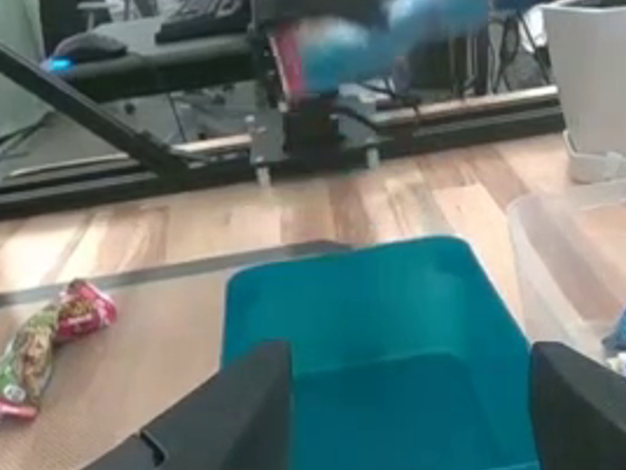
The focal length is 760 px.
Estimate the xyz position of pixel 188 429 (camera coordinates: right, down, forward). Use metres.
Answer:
(-0.012, 0.019, 0.076)

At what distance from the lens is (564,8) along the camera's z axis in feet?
1.879

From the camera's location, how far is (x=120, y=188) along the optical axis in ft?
2.503

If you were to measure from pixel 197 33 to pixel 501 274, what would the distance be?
0.864m

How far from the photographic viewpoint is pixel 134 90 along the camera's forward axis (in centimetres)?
118.4

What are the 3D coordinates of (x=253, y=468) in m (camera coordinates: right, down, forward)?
(-0.006, 0.024, 0.078)

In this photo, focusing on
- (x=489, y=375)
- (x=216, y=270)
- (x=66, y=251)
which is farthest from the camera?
(x=66, y=251)

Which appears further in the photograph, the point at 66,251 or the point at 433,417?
the point at 66,251

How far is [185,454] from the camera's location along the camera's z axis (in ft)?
0.230

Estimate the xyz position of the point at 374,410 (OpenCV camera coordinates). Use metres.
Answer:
(0.032, 0.090, 0.389)

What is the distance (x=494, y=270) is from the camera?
1.656ft

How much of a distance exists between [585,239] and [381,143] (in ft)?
0.892

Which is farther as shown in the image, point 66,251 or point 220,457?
point 66,251

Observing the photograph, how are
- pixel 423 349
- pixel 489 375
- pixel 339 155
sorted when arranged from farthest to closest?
pixel 339 155
pixel 423 349
pixel 489 375

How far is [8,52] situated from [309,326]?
1.534ft

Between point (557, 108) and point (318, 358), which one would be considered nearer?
point (318, 358)

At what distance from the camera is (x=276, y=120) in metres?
0.793

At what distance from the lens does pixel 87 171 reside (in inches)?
31.49

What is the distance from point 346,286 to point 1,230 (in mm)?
463

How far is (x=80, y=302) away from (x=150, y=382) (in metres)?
0.098

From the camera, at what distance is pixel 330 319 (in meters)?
0.417

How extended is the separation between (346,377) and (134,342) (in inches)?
6.03

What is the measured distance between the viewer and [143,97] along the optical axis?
1.189 meters
